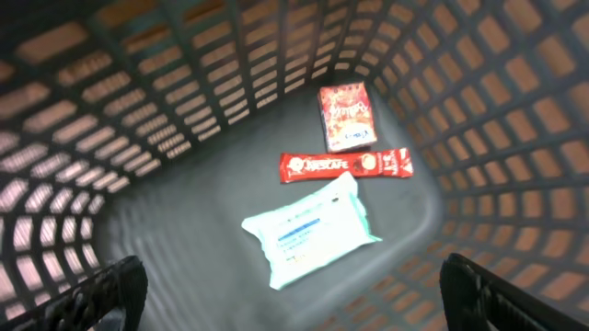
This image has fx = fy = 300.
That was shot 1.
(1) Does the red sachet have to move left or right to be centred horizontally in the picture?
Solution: Left.
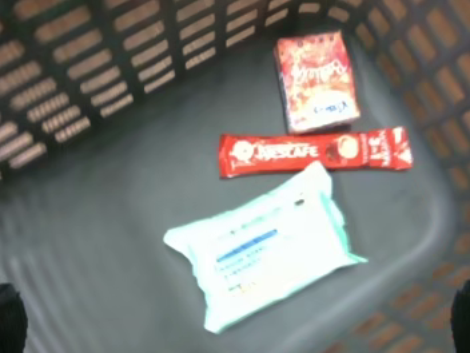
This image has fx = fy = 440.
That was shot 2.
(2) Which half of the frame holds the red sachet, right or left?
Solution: Right.
